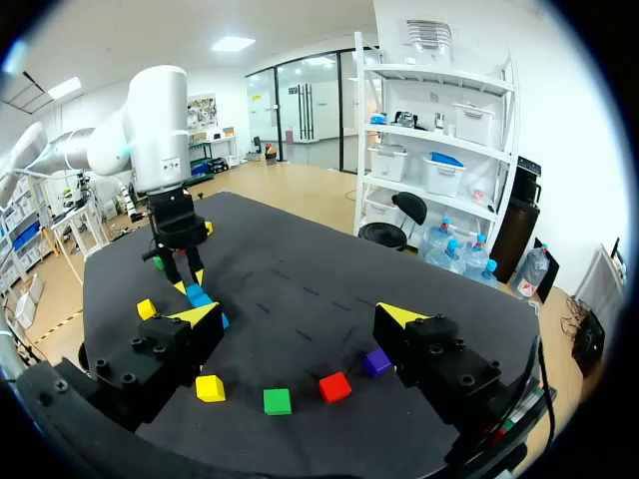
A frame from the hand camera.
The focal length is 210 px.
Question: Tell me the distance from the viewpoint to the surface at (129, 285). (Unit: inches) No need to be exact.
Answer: 15 in

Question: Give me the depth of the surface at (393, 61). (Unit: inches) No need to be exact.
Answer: 49 in

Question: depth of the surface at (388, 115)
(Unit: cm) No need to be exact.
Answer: 156 cm

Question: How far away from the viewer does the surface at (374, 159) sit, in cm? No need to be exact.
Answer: 143 cm

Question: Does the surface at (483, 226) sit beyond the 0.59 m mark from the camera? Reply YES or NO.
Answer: YES

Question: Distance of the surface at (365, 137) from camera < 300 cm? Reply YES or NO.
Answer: YES

